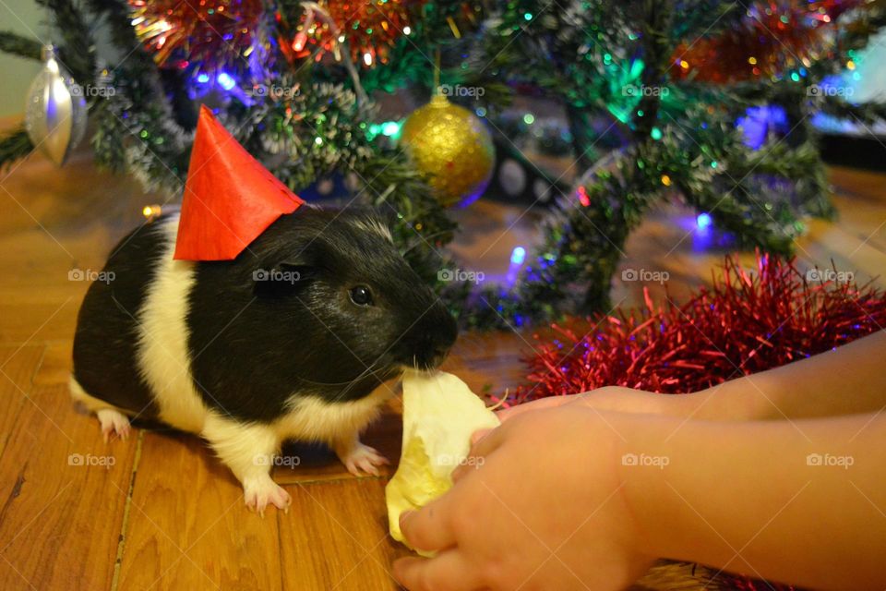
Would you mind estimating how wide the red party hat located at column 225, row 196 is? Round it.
6cm.
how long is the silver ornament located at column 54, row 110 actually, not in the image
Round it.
7cm.
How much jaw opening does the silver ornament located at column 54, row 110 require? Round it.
4cm.
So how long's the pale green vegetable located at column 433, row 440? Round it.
9cm.
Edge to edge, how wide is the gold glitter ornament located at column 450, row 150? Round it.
8cm.
